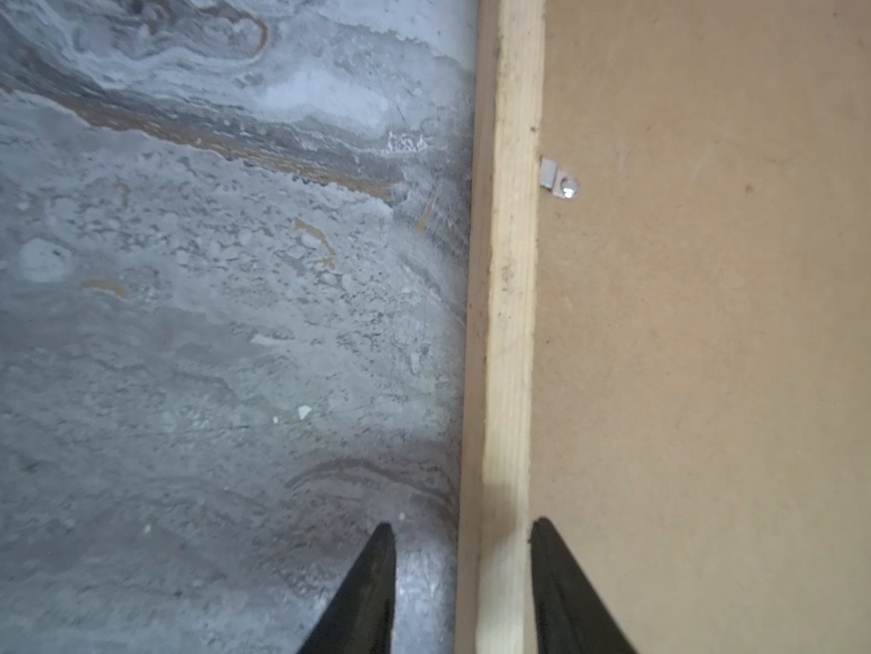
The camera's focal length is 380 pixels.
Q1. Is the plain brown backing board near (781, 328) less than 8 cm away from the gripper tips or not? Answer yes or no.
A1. No

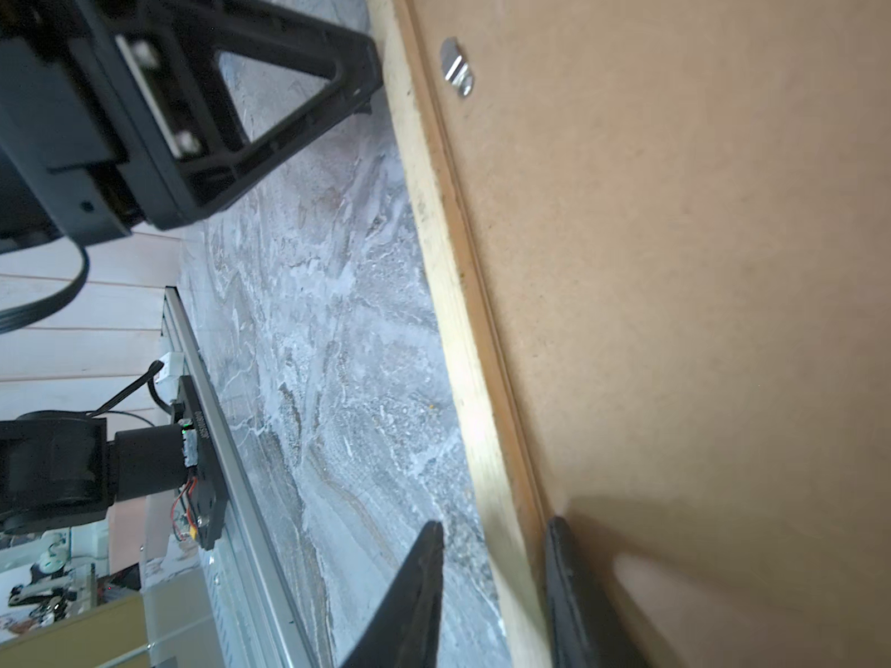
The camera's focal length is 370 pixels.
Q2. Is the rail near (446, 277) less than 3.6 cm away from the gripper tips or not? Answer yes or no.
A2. No

